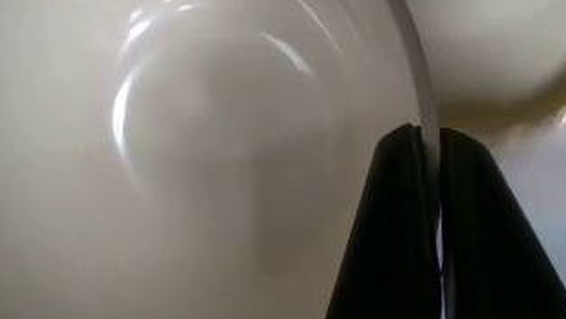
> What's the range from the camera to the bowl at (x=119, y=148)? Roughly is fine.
9 in
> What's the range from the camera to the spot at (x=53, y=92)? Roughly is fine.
8 in
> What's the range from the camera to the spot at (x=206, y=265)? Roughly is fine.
8 in
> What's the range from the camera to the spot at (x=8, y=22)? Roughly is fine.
8 in
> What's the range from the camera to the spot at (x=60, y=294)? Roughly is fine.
8 in
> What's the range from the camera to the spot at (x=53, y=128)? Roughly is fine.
8 in
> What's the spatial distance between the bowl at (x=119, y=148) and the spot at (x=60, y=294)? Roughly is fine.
2 in
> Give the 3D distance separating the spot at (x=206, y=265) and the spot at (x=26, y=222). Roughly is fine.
2 in
